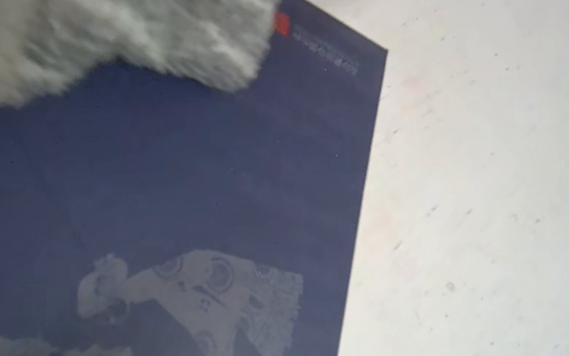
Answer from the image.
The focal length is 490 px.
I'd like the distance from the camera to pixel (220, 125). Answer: I'd estimate 0.118 meters.
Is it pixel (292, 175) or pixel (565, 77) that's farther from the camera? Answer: That's pixel (565, 77).
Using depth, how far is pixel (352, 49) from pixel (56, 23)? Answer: About 0.091 meters.
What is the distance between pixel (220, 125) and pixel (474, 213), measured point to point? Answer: I get 0.095 meters.
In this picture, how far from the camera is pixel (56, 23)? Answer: It's roughly 0.086 meters from the lens.
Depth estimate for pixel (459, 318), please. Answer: It's 0.157 meters away.
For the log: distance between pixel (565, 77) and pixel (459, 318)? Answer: 0.117 meters
